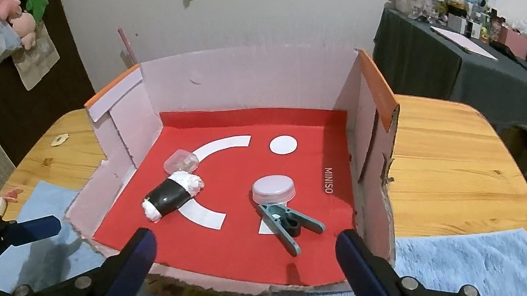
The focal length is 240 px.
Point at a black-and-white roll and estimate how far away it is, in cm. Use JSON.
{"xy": [170, 196], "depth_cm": 22.9}
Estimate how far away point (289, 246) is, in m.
0.182
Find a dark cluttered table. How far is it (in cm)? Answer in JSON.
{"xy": [426, 50], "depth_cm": 54.4}
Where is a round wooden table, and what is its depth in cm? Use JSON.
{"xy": [453, 158], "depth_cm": 23.1}
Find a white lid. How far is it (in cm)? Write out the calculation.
Location: (274, 189)
Edges: (251, 190), (294, 189)
Size in pixels = sqrt((294 - 251)^2 + (190 - 189)^2) = 43 px
Actual size ≈ 3.9 cm
Distance from the camera = focal length * actual size / size in pixels = 240 * 3.9 / 43 = 21.8 cm
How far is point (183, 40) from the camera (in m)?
1.165
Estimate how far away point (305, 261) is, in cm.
17.4
